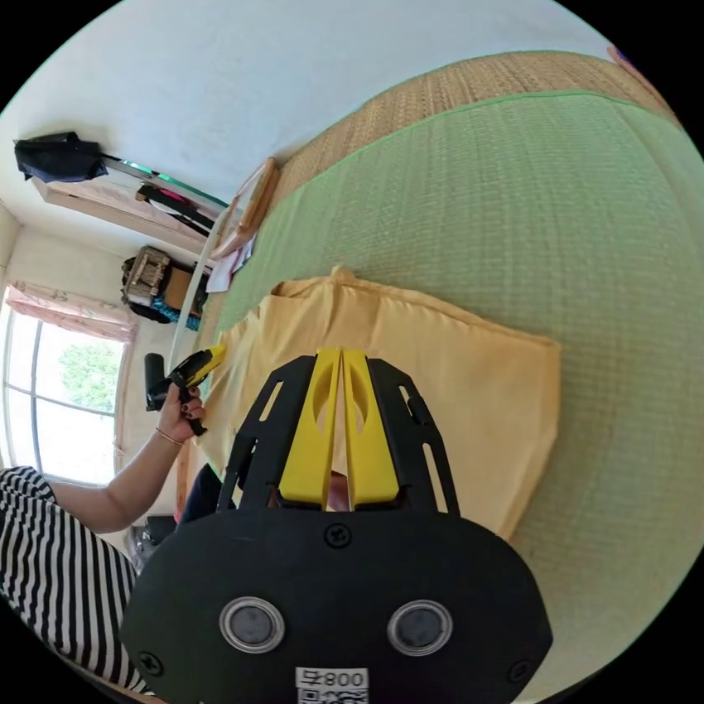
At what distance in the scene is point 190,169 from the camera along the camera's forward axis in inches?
30.26

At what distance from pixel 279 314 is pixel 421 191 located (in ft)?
1.01

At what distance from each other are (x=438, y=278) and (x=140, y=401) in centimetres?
346.1

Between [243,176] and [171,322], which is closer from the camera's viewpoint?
[243,176]

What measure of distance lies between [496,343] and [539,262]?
0.302ft

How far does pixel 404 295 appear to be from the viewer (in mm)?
248

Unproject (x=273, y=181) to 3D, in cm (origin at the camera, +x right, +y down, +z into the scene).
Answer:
(-28.5, -64.0, 71.4)

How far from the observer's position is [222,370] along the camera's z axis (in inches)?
23.09

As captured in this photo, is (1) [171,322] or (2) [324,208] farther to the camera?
(1) [171,322]

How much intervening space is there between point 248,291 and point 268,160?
593mm

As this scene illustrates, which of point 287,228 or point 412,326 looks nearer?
point 412,326

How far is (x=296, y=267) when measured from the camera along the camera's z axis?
1.503 feet

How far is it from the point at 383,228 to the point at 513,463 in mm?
323

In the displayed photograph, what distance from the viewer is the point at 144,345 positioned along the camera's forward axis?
219.3 cm

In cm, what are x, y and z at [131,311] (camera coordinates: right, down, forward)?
(-263.8, -50.0, 202.0)

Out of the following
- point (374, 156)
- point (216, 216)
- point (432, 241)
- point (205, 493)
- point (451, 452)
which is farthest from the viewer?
point (216, 216)

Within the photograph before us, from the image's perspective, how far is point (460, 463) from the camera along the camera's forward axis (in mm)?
175

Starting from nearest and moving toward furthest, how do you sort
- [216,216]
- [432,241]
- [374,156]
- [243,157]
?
[432,241]
[374,156]
[243,157]
[216,216]

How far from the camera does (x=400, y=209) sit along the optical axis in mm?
298

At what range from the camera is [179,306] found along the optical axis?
2.05 meters

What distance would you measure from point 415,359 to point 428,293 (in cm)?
7.5

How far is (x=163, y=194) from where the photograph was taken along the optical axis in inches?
33.13

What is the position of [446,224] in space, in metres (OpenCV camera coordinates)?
(0.113, -0.152, 0.244)
